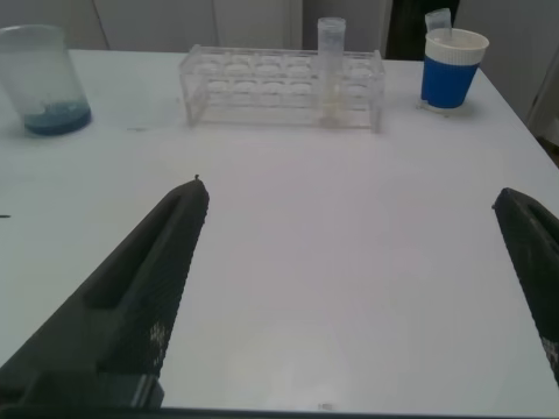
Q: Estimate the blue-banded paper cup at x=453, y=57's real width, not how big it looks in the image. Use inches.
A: 2.5 inches wide.
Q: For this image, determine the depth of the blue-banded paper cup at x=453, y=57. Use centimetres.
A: It's about 45.8 centimetres away.
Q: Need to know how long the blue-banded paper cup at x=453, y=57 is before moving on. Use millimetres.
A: Approximately 104 millimetres.
